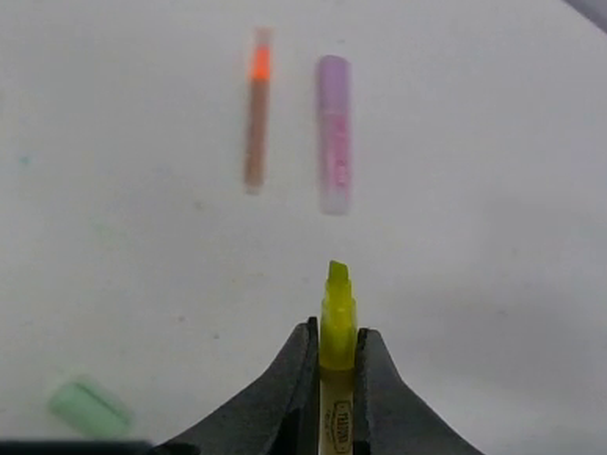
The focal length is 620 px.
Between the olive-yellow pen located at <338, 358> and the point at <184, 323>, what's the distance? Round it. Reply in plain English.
My estimate is 11 inches.

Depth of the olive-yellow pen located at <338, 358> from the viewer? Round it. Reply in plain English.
Roughly 6 inches from the viewpoint.

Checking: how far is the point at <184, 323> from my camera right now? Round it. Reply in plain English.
The camera is 16 inches from the point at <184, 323>.

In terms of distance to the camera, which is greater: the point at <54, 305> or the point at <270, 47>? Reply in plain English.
The point at <270, 47> is further away.

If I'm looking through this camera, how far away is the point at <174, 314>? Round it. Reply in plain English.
Roughly 16 inches from the viewpoint.

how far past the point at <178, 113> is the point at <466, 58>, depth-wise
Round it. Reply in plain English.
Depth difference is 6 inches.

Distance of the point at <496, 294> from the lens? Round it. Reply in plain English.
About 22 inches from the camera.

